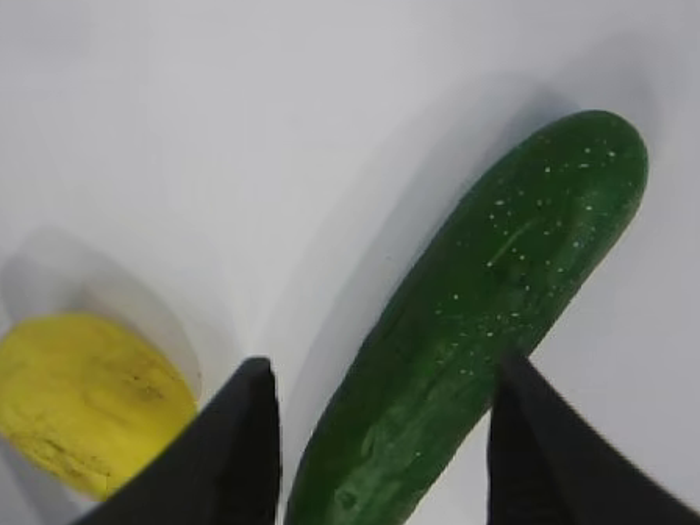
Operator: Is the cucumber at column 467, row 347 at a distance of less than 20cm from the tips of the gripper fingers? Answer in JSON.
Robot: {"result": true}
Operator: How big is the gap between the gripper tips and the lemon at column 82, row 399? Answer in cm. Answer in JSON.
Robot: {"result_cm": 13.6}
